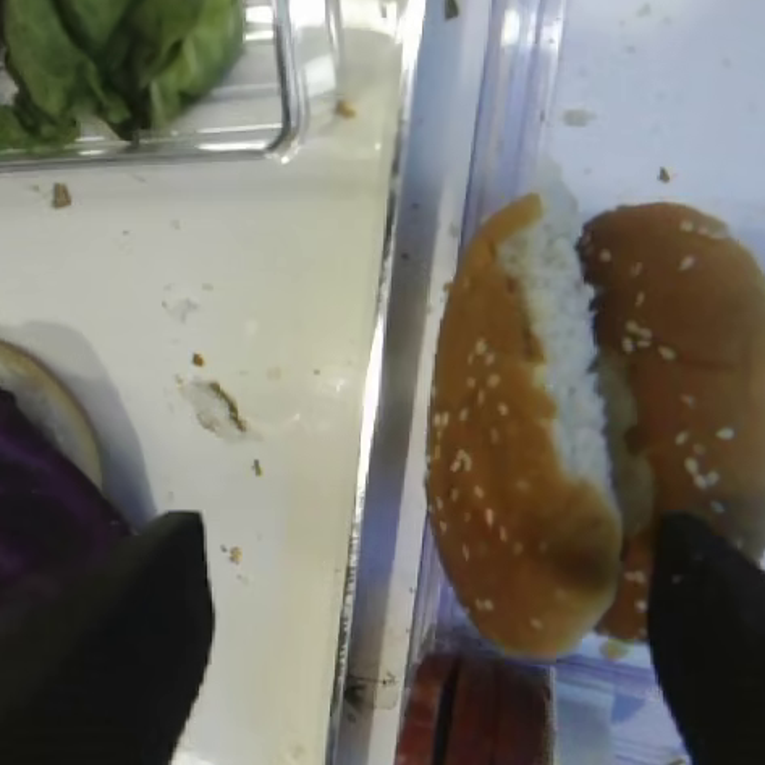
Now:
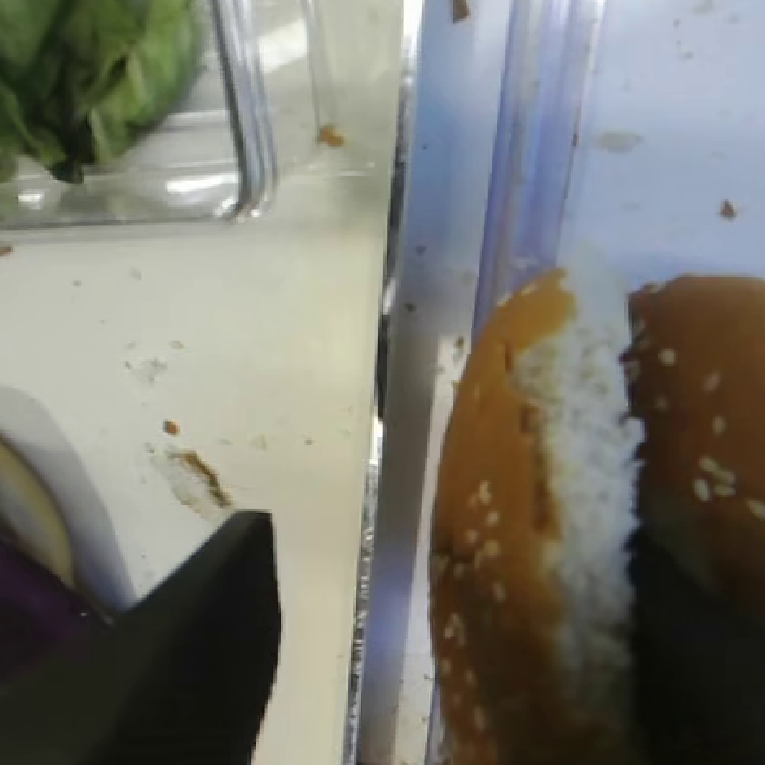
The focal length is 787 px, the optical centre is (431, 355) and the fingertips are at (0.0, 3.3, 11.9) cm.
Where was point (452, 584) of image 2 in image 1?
[458, 427]
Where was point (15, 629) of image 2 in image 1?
[57, 525]
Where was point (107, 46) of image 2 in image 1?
[168, 30]
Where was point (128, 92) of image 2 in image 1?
[182, 68]
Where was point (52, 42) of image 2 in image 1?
[124, 26]
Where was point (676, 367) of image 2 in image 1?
[611, 262]
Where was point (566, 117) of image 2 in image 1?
[535, 97]
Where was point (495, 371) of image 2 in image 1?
[482, 261]
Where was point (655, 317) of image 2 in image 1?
[597, 231]
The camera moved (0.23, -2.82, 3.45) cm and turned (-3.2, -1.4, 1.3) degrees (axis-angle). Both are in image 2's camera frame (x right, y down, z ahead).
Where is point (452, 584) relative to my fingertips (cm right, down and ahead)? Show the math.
In image 1: (458, 427)
Lens distortion: small
With the camera's turn undone = (458, 427) rotated by (3.2, 1.4, -1.3) degrees = (478, 382)
Shift in y = 382 − 584 = -202 px
Pixels from centre = 382 − 355 = 27 px
Depth = (focal length × move down − pixels from centre × move ahead) / shift = (787 × (-2.82) − 27 × 3.45) / (-202) = (-2219.34 − 93.15) / (-202) = -2312.49 / (-202) = 11.4 cm
Right of the camera = (x − centre x) × depth / focal length = (452 − 431) × 11.4 / 787 = 0.3 cm
Down from the camera = (y − centre y) × depth / focal length = (584 − 355) × 11.4 / 787 = 3.3 cm
From the fingertips = (right, down, depth) − fingertips = (0.3, 3.3, 11.4) − (0.0, 3.3, 11.9) = (0.3, 0.0, -0.5) cm
Between the fingers? yes
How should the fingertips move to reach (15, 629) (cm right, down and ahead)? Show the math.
In image 1: (57, 525)
Lens distortion: small
With the camera's turn undone = (57, 525) rotated by (3.2, 1.4, -1.3) degrees = (87, 486)
Shift in y = 486 − 629 = -143 px
Pixels from centre = 486 − 355 = 131 px
Depth = (focal length × move down − pixels from centre × move ahead) / shift = (787 × (-2.82) − 131 × 3.45) / (-143) = (-2219.34 − 451.95) / (-143) = -2671.29 / (-143) = 18.7 cm
Right of the camera = (x − centre x) × depth / focal length = (15 − 431) × 18.7 / 787 = -9.9 cm
Down from the camera = (y − centre y) × depth / focal length = (629 − 355) × 18.7 / 787 = 6.5 cm
From the fingertips = (right, down, depth) − fingertips = (-9.9, 6.5, 18.7) − (0.0, 3.3, 11.9) = (-9.9, 3.2, 6.8) cm
Between the fingers? no
